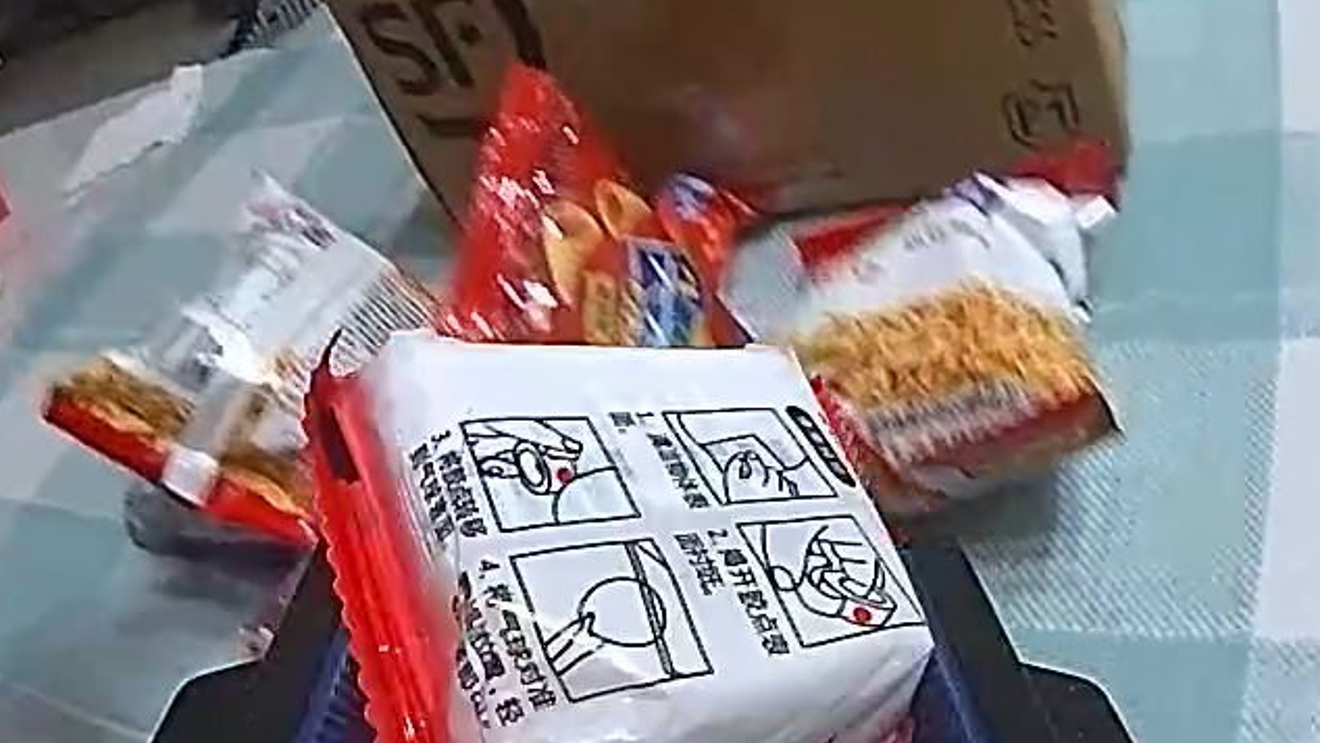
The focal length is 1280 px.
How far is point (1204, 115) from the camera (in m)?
0.303
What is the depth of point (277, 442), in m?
0.268
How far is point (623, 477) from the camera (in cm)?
10.8
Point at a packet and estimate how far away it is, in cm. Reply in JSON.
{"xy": [619, 583], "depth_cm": 9.7}
